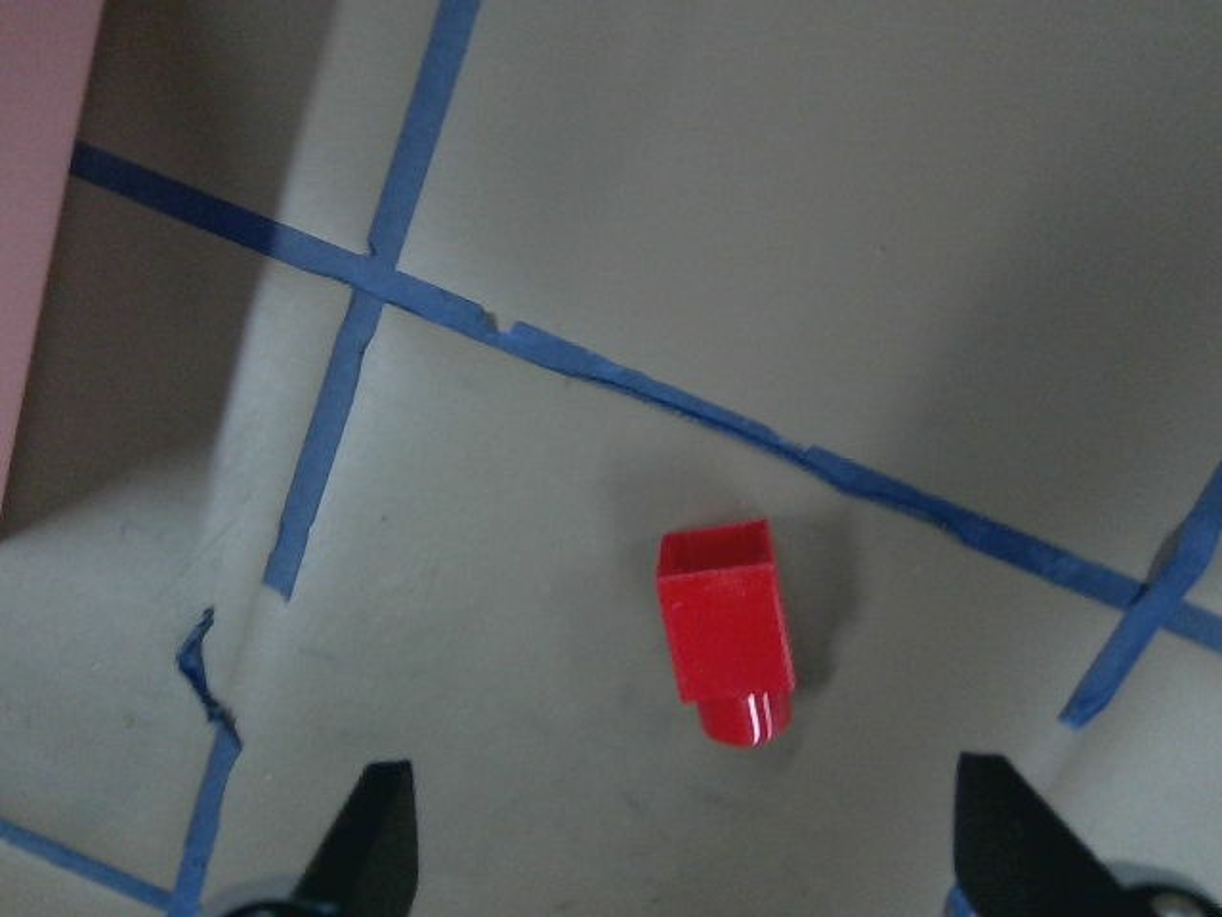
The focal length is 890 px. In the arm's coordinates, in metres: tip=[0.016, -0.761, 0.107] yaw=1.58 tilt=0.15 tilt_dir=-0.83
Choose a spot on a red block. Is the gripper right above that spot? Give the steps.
Red block: pixel (718, 591)
Where the gripper would land: (691, 624)
Offset right in the image ≈ 0.007 m
Offset up in the image ≈ 0.010 m
Image right, in the arm's axes = (cos(yaw), sin(yaw)) = (cos(1.58), sin(1.58)) = (-0.009, 1.000)
Image up, in the arm's axes = (-sin(yaw), cos(yaw)) = (-1.000, -0.009)
Move = offset right × image right + offset up × image up = 0.007 × (-0.009, 1.000) + 0.010 × (-1.000, -0.009) = (-0.010, 0.007) m
Goal = tip + move = (0.016, -0.761) + (-0.010, 0.007) = (0.006, -0.754) m
Distance to move = √((-0.010)² + 0.007²) = 0.012 m
Lined up (within 0.02 m)? 0.012 < 0.02, so yes
